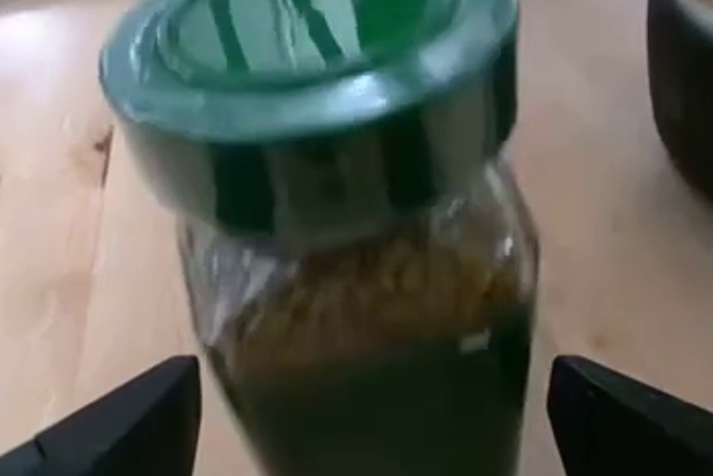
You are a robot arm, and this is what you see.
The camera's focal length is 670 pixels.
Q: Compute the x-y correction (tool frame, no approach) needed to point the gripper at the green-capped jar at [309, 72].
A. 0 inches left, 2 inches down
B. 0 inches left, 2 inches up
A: B
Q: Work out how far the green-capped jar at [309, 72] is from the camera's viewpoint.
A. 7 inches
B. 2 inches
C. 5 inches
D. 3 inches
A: B
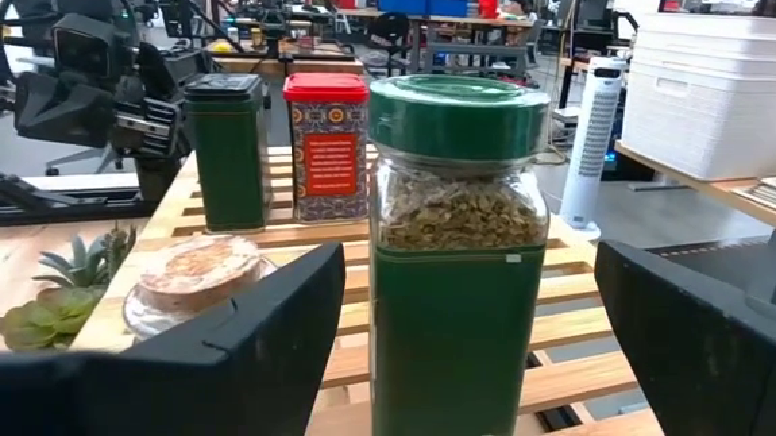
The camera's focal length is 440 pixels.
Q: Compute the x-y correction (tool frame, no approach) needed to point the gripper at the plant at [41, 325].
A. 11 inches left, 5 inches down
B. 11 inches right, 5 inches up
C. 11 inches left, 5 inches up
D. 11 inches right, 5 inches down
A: A
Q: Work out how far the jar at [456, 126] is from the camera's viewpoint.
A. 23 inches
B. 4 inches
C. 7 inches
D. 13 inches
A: B
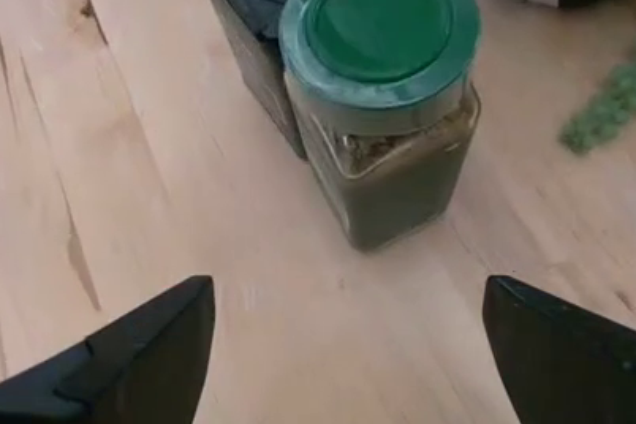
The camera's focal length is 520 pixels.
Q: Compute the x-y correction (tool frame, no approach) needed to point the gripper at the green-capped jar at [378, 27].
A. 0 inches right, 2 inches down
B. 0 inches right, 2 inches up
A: B
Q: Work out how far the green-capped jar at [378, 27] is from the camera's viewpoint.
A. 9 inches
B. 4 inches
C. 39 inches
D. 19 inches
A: B
